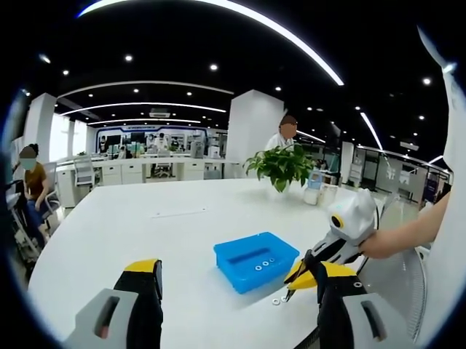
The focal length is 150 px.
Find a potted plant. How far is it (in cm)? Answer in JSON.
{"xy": [285, 165], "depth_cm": 73.6}
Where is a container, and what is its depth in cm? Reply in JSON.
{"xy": [238, 256], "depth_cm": 35.9}
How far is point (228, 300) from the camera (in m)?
0.231
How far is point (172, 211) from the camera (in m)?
0.578
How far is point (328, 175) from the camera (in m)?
1.905
